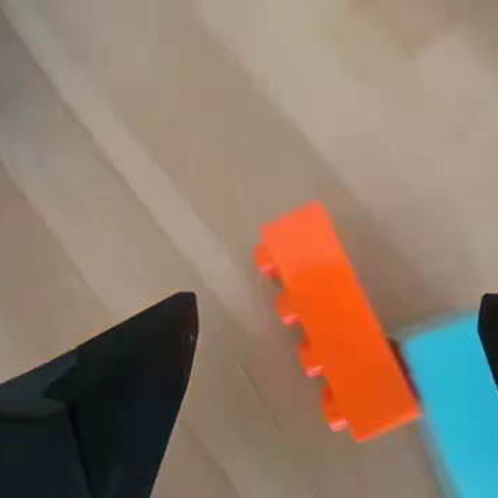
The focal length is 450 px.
[request] How far is the orange brick near (331,339) from my fingertips?
[reply] 0.015 metres
[request] To have my jaws aim straight at the mint block near (465,401), which way in my camera view: up or down?
(1) down
(2) up
[reply] 1
[request] Say the depth of the mint block near (465,401).
(1) 0.119 metres
(2) 0.074 metres
(3) 0.046 metres
[reply] 1
[request] What's the lateral misalignment of the mint block near (465,401) relative to the jaws?
(1) 0.037 metres left
(2) 0.037 metres right
[reply] 2
